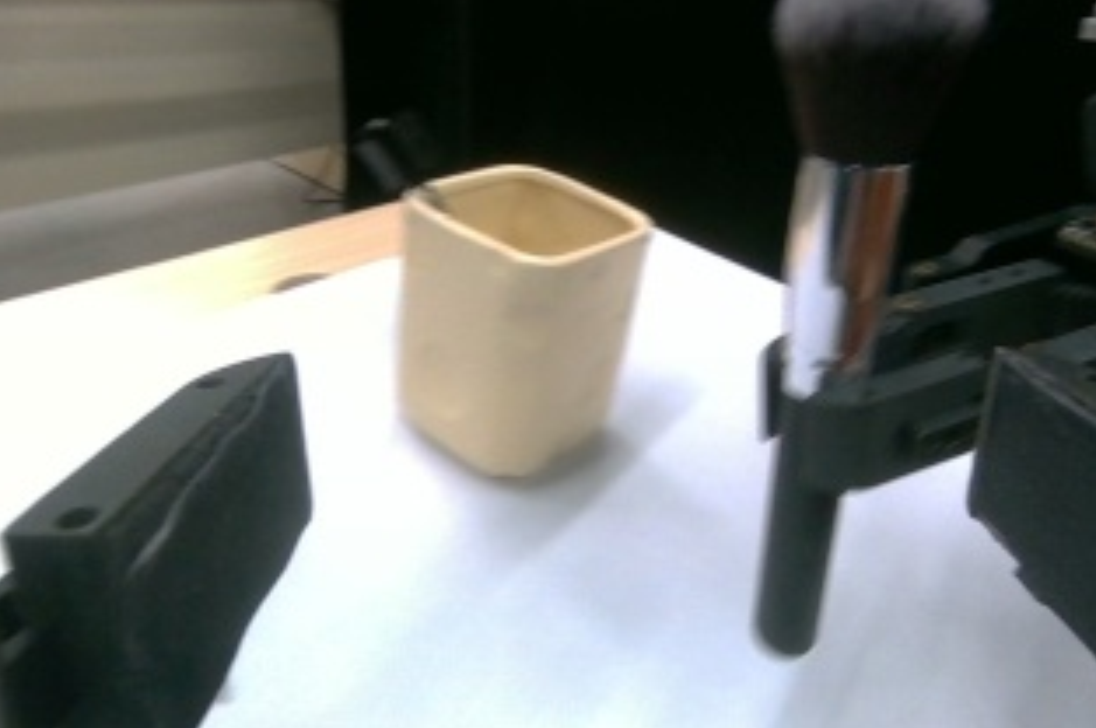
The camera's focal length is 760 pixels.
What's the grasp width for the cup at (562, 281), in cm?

Roughly 9.4 cm.

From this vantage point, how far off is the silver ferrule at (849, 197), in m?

The depth is 0.146 m.

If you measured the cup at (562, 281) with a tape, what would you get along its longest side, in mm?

I'd put the cup at (562, 281) at 138 mm.

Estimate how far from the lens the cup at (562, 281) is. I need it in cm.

27.4 cm, roughly.

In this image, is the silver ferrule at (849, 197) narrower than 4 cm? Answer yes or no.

yes

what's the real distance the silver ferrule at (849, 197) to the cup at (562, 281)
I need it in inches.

Around 5.5 in.

